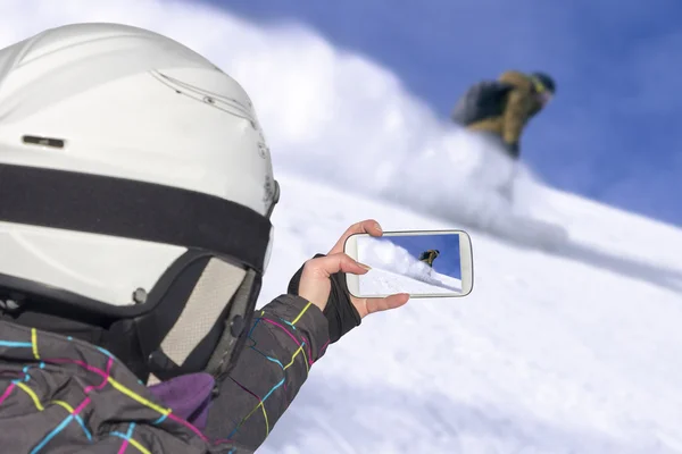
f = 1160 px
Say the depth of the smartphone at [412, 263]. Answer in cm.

132.0 centimeters

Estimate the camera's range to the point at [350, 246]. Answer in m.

1.329 meters

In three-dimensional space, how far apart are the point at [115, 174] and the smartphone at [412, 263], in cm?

44.9 centimeters

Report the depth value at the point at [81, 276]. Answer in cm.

95.2 centimeters

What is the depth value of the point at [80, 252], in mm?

953 millimeters

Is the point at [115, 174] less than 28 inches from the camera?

No

